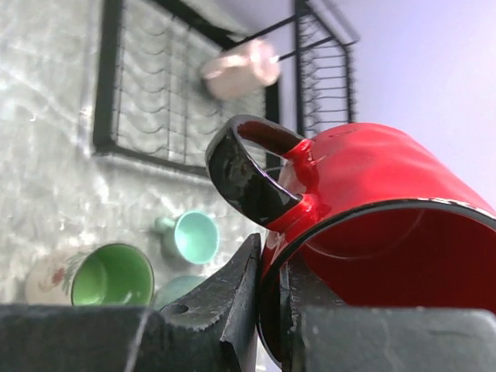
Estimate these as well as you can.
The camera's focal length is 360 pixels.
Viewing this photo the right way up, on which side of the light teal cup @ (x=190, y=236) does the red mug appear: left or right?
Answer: Right
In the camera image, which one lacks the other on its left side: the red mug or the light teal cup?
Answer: The light teal cup
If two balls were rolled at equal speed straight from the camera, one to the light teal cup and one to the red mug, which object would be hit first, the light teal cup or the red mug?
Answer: The red mug
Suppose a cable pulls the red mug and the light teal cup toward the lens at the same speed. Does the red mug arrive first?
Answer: Yes
